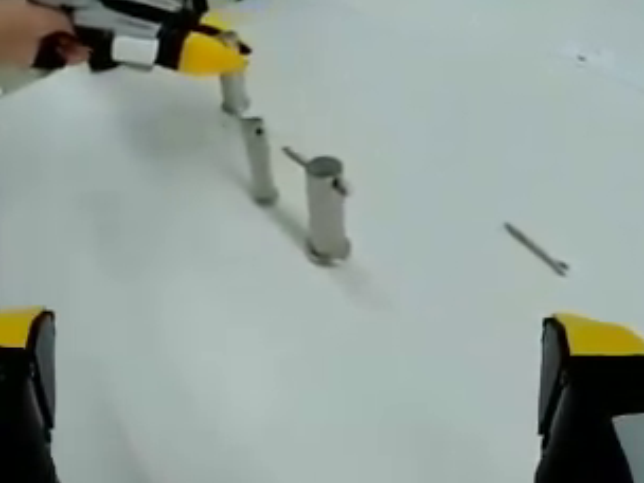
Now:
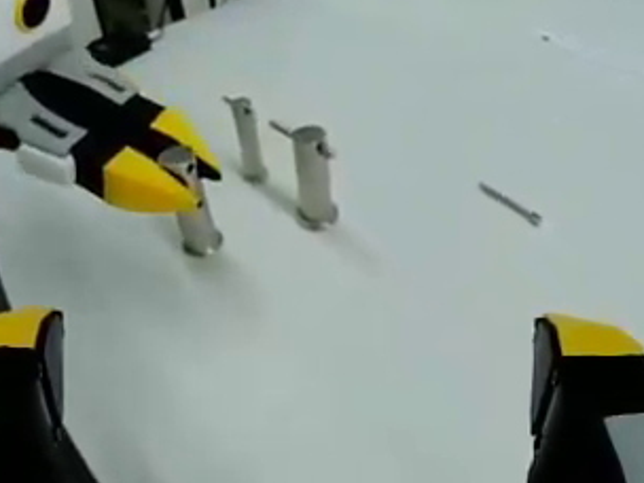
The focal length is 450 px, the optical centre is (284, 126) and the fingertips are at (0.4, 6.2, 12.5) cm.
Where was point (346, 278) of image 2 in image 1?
[356, 318]
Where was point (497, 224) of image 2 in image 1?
[519, 269]
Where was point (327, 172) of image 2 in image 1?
[341, 208]
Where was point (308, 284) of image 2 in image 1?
[314, 326]
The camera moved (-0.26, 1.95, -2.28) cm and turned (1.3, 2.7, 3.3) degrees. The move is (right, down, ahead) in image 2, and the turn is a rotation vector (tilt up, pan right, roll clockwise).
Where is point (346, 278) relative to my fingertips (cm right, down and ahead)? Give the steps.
In image 1: (356, 318)
Lens distortion: too large to triangulate
Depth by eye ≈ 24.0 cm
Right of the camera ≈ 3.5 cm
Down from the camera ≈ 8.5 cm
From the fingertips = (right, down, depth) - fingertips = (3.5, 8.5, 24.0) - (0.4, 6.2, 12.5) = (3.1, 2.3, 11.5) cm
Between the fingers? no
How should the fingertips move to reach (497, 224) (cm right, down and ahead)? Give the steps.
In image 1: (519, 269)
Lens distortion: too large to triangulate
Depth by eye ≈ 25.5 cm
Right of the camera ≈ 13.3 cm
Down from the camera ≈ 6.1 cm
From the fingertips = (right, down, depth) - fingertips = (13.3, 6.1, 25.5) - (0.4, 6.2, 12.5) = (12.9, -0.1, 13.0) cm
Between the fingers? no
